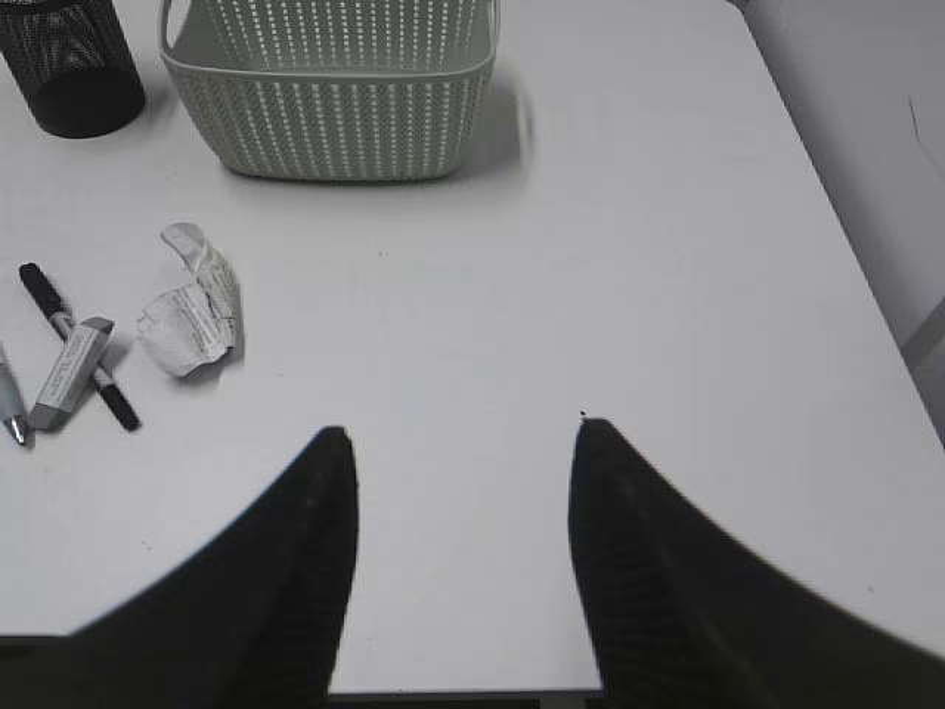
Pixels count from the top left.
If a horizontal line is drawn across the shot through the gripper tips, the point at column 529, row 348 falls above it.
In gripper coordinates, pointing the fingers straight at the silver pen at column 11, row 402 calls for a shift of 23 centimetres to the left and 11 centimetres down.
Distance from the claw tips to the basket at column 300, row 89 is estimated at 35 centimetres.
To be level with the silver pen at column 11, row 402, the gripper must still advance 22 centimetres.
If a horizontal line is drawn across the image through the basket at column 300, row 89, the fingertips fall below it.
